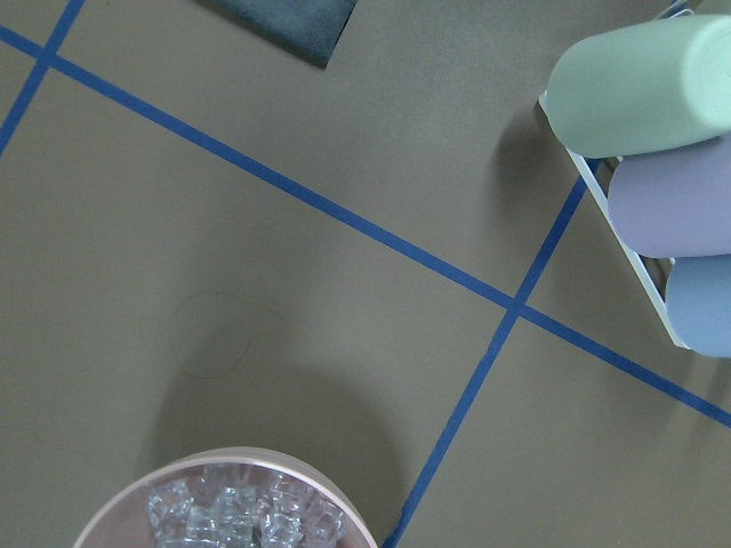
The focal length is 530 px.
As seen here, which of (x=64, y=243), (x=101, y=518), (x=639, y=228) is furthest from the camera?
(x=64, y=243)

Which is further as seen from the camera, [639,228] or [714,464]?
[714,464]

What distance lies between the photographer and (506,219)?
0.409m

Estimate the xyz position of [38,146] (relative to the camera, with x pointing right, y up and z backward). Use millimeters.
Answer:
(-244, 93, -391)

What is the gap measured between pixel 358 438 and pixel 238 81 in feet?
0.941

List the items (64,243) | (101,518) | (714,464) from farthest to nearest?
(714,464) → (64,243) → (101,518)

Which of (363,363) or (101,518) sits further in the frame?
(363,363)

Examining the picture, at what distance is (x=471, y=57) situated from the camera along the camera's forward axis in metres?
0.404

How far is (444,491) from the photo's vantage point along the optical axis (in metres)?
0.412

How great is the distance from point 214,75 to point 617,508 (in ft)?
1.508

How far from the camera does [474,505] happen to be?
414 mm

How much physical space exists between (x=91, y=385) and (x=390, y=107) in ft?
1.011

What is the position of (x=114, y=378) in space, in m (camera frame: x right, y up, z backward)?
(-0.190, -0.080, -0.399)

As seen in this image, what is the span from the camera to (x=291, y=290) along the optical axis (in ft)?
1.322

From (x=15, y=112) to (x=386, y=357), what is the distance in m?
0.332

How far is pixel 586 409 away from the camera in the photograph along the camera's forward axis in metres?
0.416

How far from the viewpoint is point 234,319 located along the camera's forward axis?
40.2cm

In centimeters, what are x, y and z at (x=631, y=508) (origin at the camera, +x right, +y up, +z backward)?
(21.0, -18.8, -41.9)

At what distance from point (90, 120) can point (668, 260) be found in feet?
1.488

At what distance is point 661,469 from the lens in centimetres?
42.0

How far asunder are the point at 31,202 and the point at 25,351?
0.111 m

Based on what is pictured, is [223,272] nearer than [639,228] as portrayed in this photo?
No

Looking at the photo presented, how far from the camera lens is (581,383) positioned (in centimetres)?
41.5
